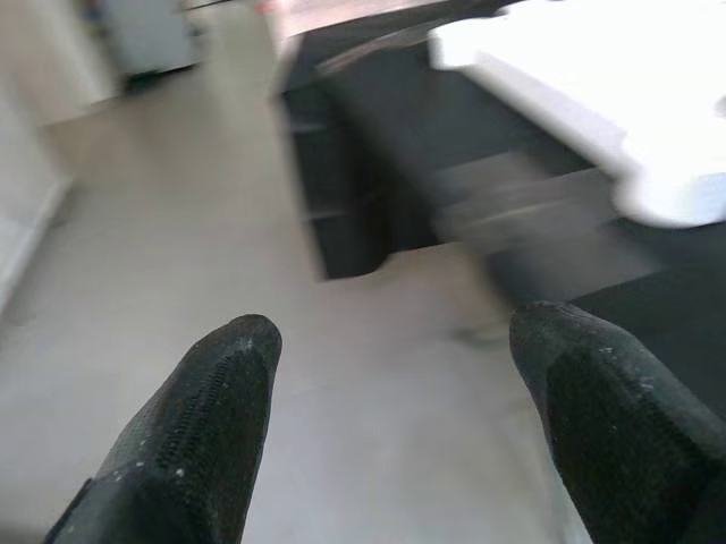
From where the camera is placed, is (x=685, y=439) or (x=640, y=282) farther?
(x=640, y=282)

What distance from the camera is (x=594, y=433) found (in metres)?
0.071

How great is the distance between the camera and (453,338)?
984mm

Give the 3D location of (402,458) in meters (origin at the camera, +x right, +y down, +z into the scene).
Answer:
(0.066, 0.339, 0.828)

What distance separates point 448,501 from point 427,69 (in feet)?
2.263

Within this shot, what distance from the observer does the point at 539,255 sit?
0.249m

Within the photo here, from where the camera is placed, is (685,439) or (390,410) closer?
(685,439)

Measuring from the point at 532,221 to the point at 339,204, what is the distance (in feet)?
2.124

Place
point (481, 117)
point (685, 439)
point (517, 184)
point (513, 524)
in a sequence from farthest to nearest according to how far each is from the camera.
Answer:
point (513, 524) → point (481, 117) → point (517, 184) → point (685, 439)

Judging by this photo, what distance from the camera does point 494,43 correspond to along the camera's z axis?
0.447m

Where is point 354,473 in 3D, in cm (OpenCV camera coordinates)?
(-1.9, 36.1, 81.8)

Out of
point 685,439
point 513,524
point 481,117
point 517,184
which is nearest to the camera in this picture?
point 685,439

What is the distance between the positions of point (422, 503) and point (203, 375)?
0.826 m

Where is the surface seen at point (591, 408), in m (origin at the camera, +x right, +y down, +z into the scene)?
(0.036, 0.022, 0.072)

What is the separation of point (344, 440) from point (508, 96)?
2.178ft

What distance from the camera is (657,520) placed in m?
0.061

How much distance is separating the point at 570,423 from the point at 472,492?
0.819m

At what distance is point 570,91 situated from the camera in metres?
0.334

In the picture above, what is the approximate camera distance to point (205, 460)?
6.3 centimetres

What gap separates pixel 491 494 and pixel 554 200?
67.8 cm

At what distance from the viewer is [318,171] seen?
85.7cm

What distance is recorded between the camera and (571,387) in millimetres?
77
